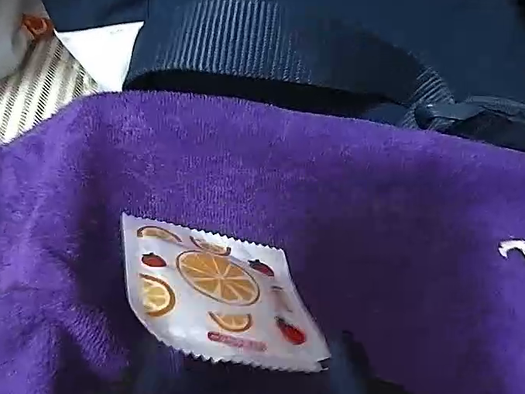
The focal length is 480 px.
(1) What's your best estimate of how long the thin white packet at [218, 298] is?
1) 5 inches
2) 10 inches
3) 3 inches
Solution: 3
